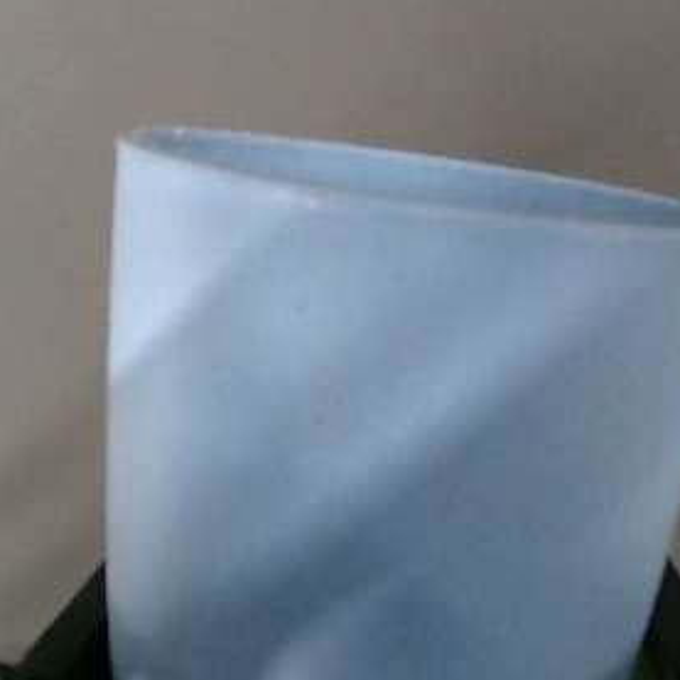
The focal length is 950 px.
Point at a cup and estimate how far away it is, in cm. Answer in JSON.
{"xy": [408, 381], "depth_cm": 8.9}
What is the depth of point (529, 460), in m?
0.093
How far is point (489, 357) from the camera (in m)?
0.088
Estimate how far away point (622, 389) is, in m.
0.094
